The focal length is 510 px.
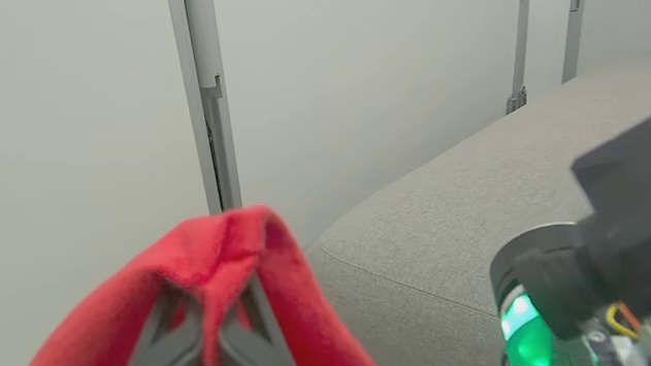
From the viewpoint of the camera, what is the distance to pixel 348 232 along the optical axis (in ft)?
2.010

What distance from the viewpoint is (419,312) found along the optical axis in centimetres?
49.7

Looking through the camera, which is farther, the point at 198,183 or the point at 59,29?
the point at 198,183

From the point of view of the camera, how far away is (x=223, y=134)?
799mm

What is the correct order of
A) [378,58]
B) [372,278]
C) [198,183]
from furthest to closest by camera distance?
[378,58], [198,183], [372,278]

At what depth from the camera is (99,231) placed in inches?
25.51

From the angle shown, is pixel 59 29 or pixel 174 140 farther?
pixel 174 140

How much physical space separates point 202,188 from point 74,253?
0.753 ft

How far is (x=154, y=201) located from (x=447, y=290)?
42.8 cm

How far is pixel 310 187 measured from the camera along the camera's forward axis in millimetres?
997

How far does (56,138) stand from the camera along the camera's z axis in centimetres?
58.0

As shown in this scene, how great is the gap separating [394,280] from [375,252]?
0.046 m

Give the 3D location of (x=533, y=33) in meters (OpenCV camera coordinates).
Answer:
(0.586, -0.425, 1.625)

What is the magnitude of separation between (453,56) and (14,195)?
107.1 centimetres

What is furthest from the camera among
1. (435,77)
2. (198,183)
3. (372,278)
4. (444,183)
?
(435,77)

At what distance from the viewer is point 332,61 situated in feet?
3.193

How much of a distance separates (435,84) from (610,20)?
1.783 feet

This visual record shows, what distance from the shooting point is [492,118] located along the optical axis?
1575 millimetres

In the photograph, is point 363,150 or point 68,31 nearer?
point 68,31

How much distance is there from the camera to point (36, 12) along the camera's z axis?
1.777ft

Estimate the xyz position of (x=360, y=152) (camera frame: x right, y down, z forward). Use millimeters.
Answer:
(70, -64, 1103)

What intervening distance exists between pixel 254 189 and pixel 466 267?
17.93 inches

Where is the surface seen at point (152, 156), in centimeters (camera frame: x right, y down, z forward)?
(-24.5, -4.1, 69.7)
